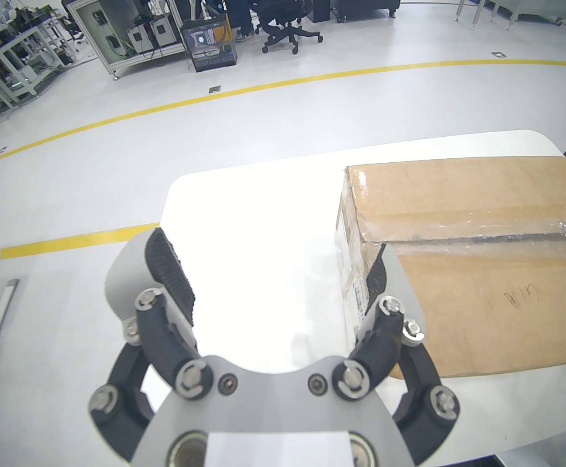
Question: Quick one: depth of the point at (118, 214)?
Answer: About 136.5 cm.

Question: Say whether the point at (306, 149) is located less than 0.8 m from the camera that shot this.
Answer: No.

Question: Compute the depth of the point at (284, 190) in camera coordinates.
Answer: About 48.9 cm.

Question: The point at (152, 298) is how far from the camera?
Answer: About 8.4 cm.

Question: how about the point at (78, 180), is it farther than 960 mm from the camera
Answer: Yes.

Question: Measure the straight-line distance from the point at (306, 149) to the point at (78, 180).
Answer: About 182.5 cm.

